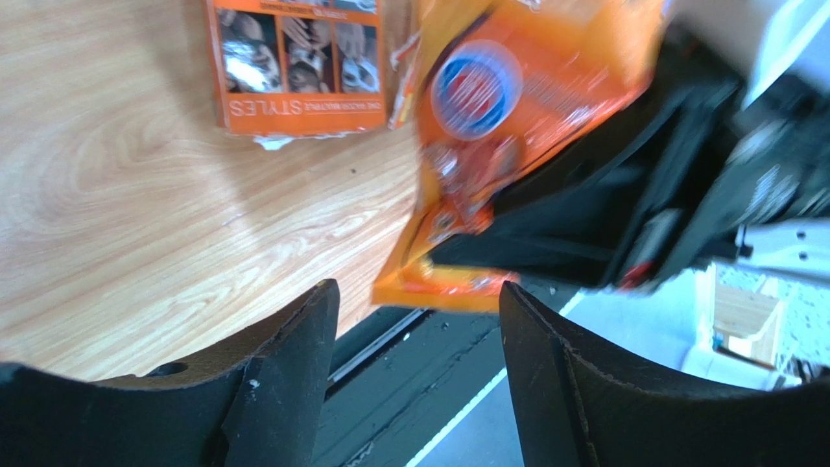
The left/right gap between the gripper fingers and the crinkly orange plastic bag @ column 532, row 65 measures 35 mm to the right.
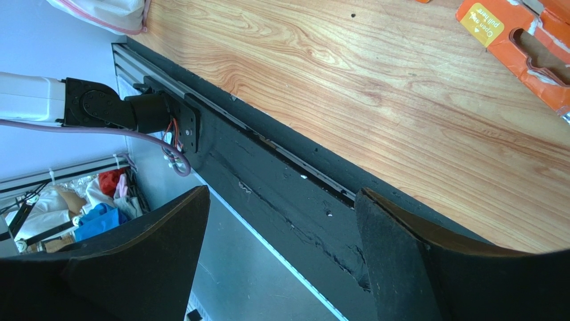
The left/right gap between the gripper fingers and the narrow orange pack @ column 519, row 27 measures 114 mm to the right.
